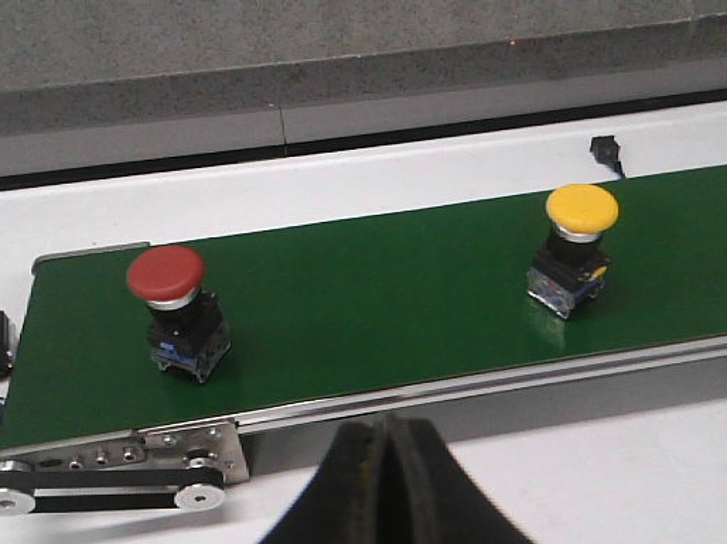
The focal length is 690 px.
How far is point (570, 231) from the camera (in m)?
0.38
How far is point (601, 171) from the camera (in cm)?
62.0
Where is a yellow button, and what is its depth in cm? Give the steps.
Pixel: (583, 208)
Opposite edges: (546, 209), (618, 209)
Apparent size = 618 - 546 = 72 px
Real size ≈ 3.8 cm
Depth = focal length × real size / apparent size = 690 × 3.8 / 72 = 36.4 cm
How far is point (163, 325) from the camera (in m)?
0.37
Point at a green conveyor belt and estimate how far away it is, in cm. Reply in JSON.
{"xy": [406, 297], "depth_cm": 43.7}
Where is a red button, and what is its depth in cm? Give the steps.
Pixel: (169, 272)
Opposite edges: (127, 277), (204, 269)
Apparent size = √((204 - 127)² + (277 - 269)²) = 77 px
Real size ≈ 3.8 cm
Depth = focal length × real size / apparent size = 690 × 3.8 / 77 = 34.1 cm
